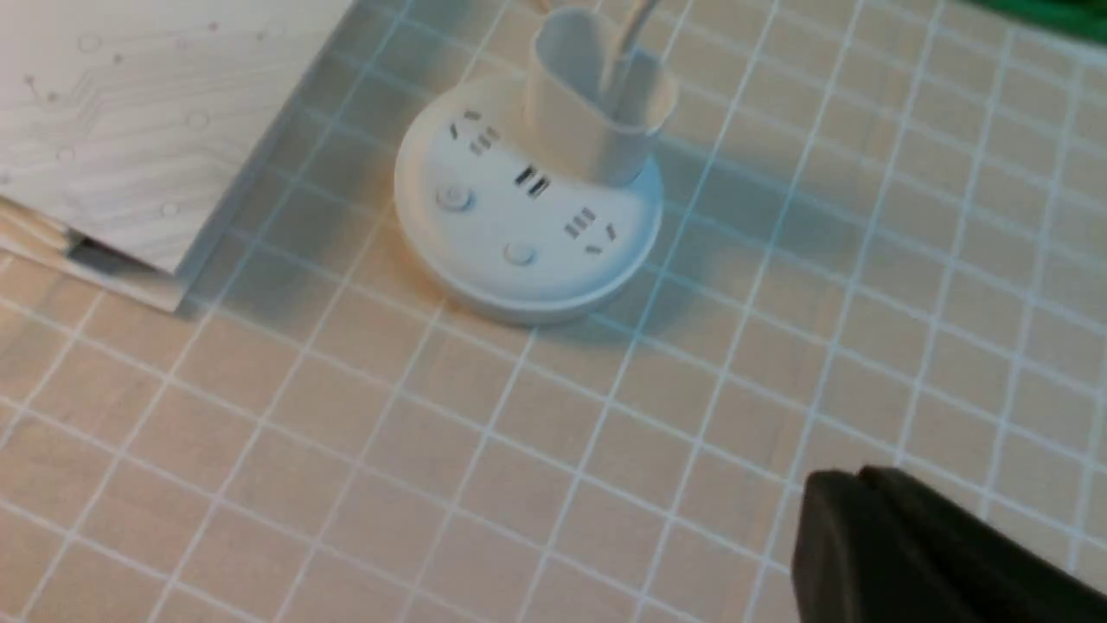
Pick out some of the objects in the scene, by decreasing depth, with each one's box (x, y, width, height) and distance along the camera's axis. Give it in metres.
1. white round scale: [394, 78, 269, 246]; 0.376 m
2. white paper sheet: [0, 0, 353, 273]; 0.359 m
3. white plastic cup: [524, 7, 155, 179]; 0.359 m

